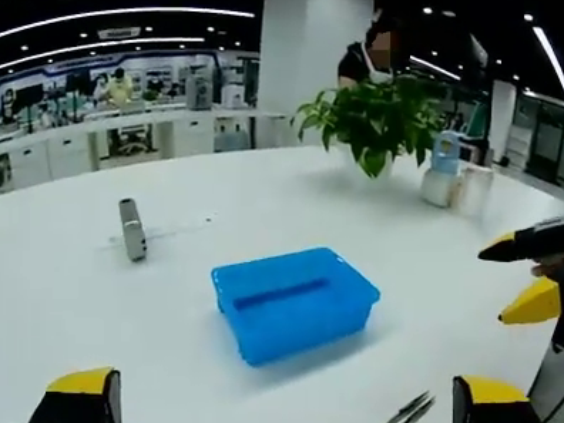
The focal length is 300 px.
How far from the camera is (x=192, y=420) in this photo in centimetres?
21.1

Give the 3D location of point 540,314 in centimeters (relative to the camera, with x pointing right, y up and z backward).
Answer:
(17.6, -6.7, -13.9)

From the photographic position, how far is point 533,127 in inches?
158.75

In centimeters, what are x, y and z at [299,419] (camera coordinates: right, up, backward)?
(1.5, -18.6, -22.2)

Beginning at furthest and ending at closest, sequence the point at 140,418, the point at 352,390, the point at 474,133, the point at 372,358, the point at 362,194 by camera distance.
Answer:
the point at 474,133 → the point at 362,194 → the point at 372,358 → the point at 352,390 → the point at 140,418

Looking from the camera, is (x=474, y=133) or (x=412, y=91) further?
(x=474, y=133)

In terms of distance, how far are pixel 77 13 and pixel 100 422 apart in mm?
4788

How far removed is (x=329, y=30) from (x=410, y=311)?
2.987 meters

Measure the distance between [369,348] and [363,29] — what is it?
3.345 metres

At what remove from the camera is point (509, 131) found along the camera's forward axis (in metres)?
4.516

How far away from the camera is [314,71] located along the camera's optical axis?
107.04 inches

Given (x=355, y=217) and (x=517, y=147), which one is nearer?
(x=355, y=217)

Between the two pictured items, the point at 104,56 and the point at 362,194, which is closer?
the point at 362,194

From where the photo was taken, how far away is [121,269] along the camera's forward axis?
410mm

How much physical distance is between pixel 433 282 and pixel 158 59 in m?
5.470

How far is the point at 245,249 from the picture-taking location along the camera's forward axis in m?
0.492

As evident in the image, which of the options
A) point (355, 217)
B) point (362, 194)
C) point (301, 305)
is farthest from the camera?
point (362, 194)

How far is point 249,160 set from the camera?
1042mm

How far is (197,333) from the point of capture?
0.314m

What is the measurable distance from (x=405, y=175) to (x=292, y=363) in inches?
34.91

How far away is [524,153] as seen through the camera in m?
4.290

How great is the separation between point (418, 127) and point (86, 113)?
483.5 centimetres

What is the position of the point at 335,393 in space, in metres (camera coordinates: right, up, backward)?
(0.051, -0.176, -0.249)
